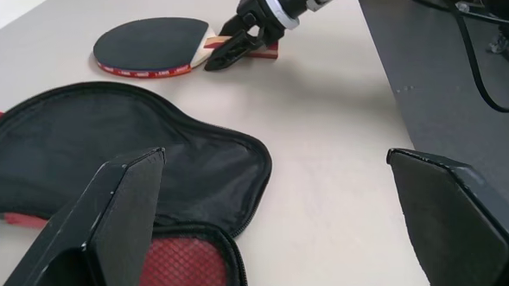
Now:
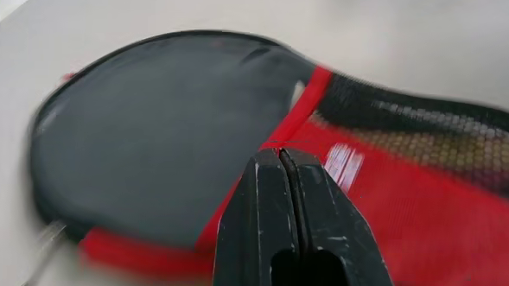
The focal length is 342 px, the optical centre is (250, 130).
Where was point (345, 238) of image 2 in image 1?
on the gripper
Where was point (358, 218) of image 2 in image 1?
on the gripper
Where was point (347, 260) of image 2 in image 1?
on the gripper
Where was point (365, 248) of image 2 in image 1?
on the gripper
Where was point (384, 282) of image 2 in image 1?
on the gripper
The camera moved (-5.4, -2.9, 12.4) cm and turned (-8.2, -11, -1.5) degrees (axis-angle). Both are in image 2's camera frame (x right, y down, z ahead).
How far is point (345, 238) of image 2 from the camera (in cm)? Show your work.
Same point in image 1: it moves with the camera, so can't triangulate
Depth by eye ≈ 6.2 cm
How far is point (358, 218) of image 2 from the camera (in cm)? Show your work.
Same point in image 1: it moves with the camera, so can't triangulate
Depth by eye ≈ 6.7 cm
